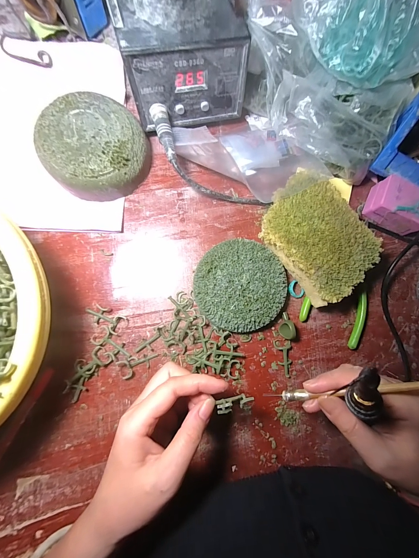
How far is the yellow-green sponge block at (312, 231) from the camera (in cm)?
27.1
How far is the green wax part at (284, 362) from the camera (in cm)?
27.7
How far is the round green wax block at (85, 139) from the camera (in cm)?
25.0
